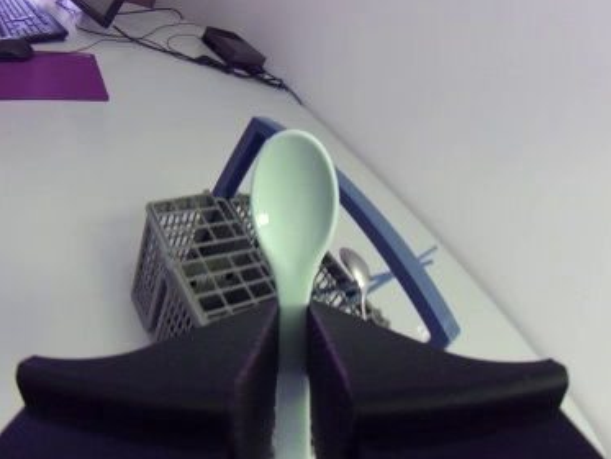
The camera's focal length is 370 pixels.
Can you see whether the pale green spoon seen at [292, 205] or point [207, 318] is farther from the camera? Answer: Point [207, 318]
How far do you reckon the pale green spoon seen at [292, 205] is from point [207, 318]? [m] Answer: 0.149 meters
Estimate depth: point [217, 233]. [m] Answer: 0.297 meters
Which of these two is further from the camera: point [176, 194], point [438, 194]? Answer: Point [438, 194]
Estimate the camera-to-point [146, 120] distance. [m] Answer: 0.591 meters
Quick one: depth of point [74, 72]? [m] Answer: 0.596 meters
